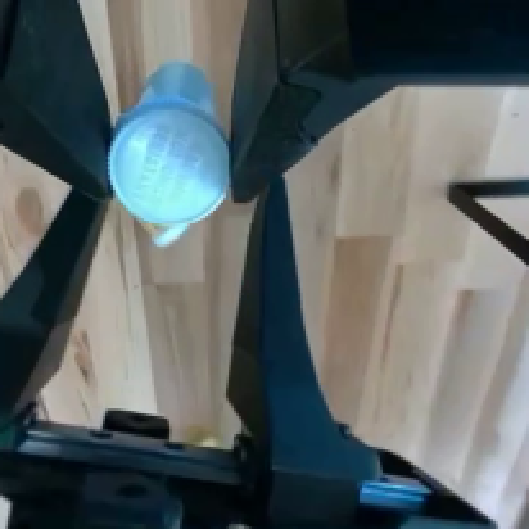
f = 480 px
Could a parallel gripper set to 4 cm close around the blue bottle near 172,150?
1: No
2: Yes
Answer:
2
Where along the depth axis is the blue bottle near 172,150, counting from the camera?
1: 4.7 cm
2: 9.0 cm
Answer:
2
